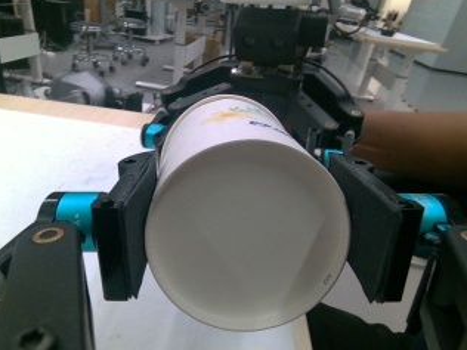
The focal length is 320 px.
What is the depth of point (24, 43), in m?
2.26
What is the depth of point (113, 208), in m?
0.07
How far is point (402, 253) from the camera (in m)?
0.07
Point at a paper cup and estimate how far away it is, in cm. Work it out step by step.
Position in the image: (249, 226)
Edges: (164, 290), (308, 154)
Apparent size = sqrt((308 - 164)**2 + (290 - 154)**2) = 198 px
Actual size ~ 5.1 cm
Depth = focal length * actual size / apparent size = 320 * 5.1 / 198 = 8.2 cm
